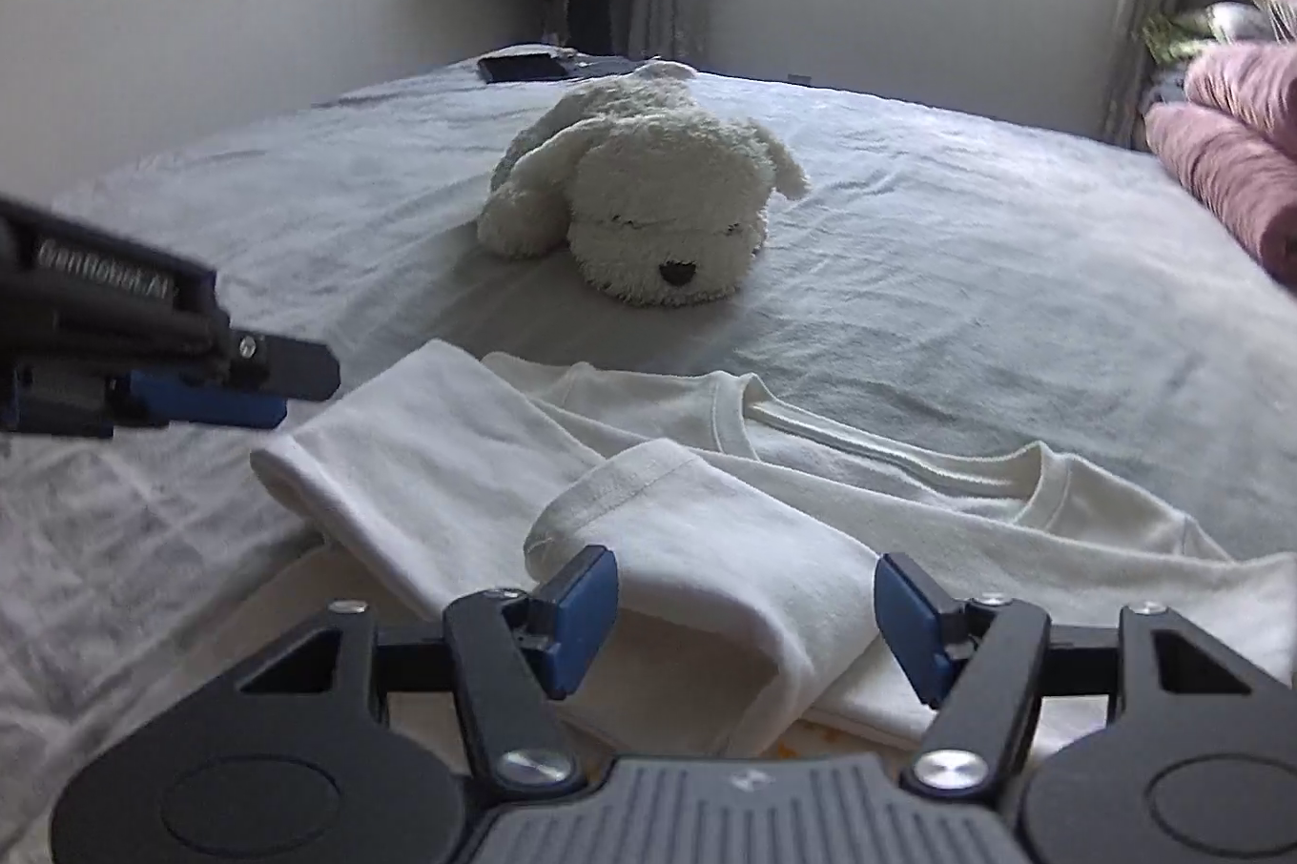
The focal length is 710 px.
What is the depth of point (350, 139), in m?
0.807
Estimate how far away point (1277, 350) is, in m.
0.455
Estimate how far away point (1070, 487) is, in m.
0.278
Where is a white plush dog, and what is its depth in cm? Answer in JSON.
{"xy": [655, 199], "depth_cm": 40.0}
